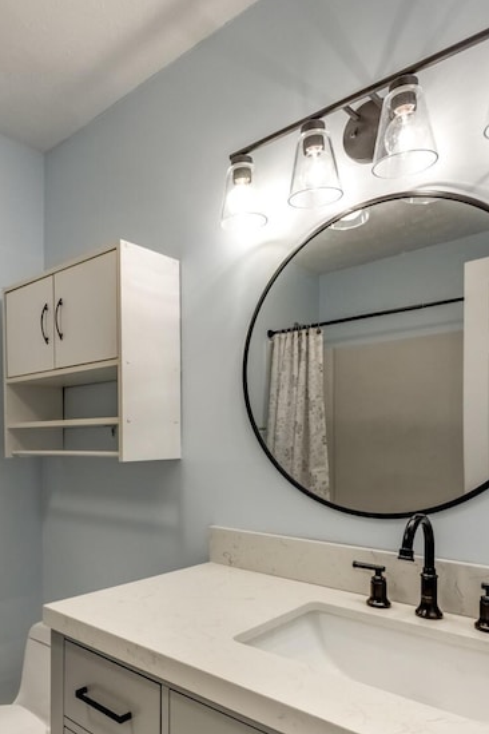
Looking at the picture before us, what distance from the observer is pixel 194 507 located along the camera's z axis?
1543 millimetres

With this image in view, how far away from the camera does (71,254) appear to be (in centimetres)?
209

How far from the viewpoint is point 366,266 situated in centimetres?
131

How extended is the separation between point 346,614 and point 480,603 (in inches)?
9.8

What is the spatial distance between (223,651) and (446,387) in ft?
2.35

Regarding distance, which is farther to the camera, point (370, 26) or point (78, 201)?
point (78, 201)

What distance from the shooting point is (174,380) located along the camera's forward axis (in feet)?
5.28

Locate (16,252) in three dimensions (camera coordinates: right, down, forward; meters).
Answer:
(-0.91, -0.44, 2.12)

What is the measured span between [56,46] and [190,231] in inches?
27.1

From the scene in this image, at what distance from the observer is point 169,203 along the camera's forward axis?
5.75 ft

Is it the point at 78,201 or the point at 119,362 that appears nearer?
the point at 119,362

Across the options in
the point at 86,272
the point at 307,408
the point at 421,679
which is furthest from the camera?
the point at 86,272

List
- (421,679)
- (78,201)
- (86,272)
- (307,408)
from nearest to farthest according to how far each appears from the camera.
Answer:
1. (421,679)
2. (307,408)
3. (86,272)
4. (78,201)

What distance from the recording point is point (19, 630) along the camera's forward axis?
6.19 ft

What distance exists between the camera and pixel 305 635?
3.50 ft

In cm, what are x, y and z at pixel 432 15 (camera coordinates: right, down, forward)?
(37, -70, 130)

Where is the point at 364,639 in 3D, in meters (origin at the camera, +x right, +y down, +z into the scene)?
(0.24, 0.56, 1.04)

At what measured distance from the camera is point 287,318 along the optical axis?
4.67ft

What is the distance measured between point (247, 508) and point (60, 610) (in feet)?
2.00

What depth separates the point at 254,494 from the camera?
1418mm

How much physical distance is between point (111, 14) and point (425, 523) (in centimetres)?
158

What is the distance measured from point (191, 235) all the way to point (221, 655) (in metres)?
1.23

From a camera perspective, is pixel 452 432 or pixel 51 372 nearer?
pixel 452 432
